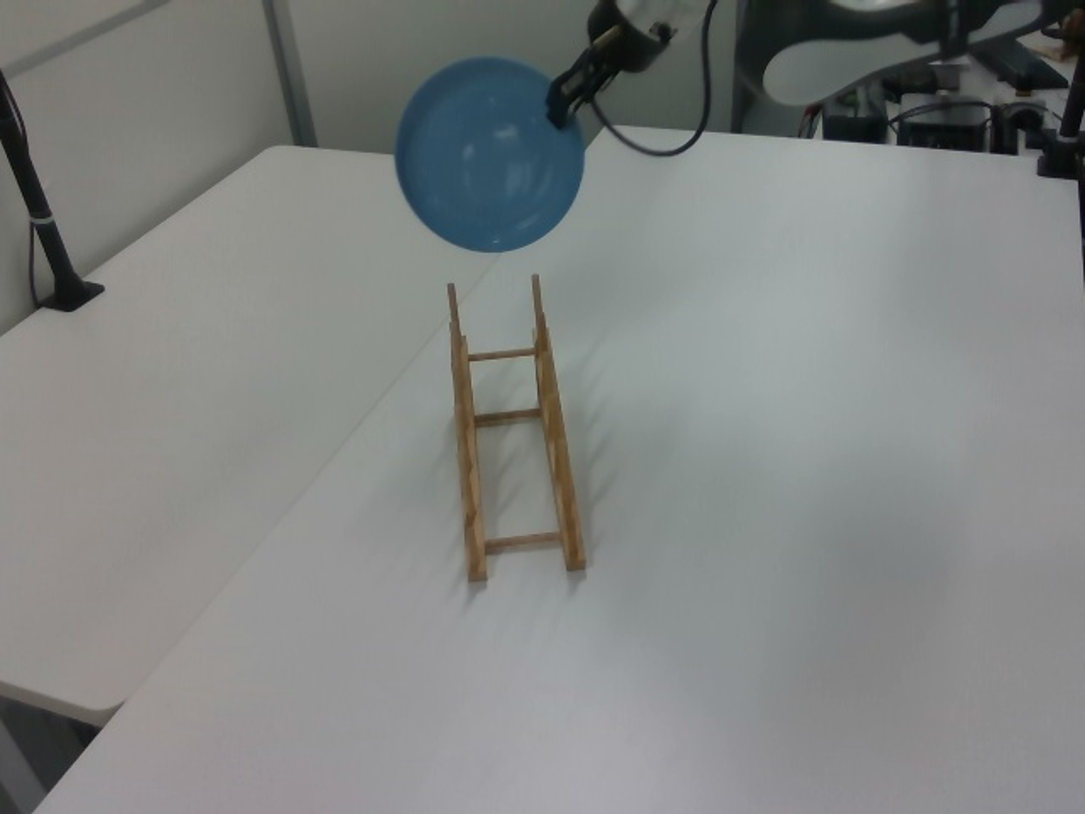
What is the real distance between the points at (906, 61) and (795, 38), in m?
0.095
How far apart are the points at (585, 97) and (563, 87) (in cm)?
5.2
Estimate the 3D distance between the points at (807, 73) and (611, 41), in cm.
20.3
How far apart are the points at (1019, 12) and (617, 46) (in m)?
0.332
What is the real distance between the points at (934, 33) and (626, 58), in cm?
27.3
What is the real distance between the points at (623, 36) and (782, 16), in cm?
17.2
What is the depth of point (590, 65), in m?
0.967
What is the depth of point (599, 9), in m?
0.940
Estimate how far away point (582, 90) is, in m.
1.015
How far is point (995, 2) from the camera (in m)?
0.771
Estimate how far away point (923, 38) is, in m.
0.796
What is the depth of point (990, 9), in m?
0.776
